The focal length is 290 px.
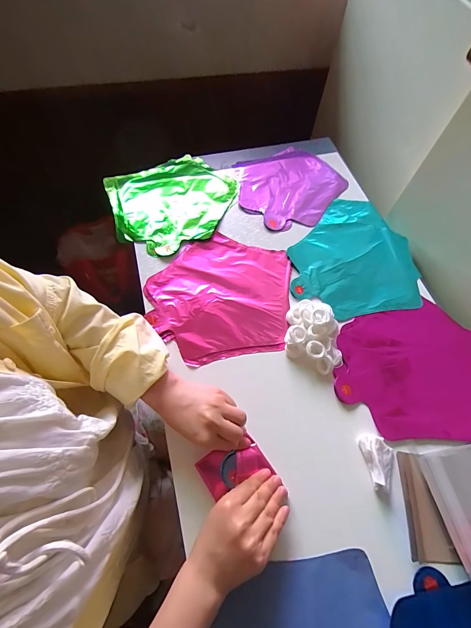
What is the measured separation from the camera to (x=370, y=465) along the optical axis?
1.251 feet

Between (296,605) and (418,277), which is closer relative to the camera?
(296,605)

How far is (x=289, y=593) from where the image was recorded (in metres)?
0.33

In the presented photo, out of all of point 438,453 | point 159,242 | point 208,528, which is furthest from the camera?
point 159,242

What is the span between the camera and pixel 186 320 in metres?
0.46

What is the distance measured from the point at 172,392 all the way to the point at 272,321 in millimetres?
195

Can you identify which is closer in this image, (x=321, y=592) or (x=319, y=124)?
(x=321, y=592)

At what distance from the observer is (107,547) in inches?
10.47

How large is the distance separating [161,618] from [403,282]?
57.4cm

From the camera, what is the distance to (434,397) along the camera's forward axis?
1.397 feet

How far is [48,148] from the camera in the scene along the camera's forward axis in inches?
36.65

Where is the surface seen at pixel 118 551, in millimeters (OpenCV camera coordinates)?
(-132, 268, 327)

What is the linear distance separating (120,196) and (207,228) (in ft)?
0.59

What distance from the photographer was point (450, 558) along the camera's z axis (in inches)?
13.56

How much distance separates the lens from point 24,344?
288mm

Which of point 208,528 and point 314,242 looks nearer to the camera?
point 208,528

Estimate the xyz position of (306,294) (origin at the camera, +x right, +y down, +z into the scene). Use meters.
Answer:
(0.123, -0.034, 0.498)

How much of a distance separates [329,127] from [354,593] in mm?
1240

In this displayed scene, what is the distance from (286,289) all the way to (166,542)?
1.451 feet

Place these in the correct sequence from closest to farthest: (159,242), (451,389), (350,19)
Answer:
1. (451,389)
2. (159,242)
3. (350,19)

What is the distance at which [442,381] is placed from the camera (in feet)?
1.44

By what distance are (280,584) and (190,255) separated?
474 mm

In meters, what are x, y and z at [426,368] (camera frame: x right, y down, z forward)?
(0.296, 0.085, 0.447)
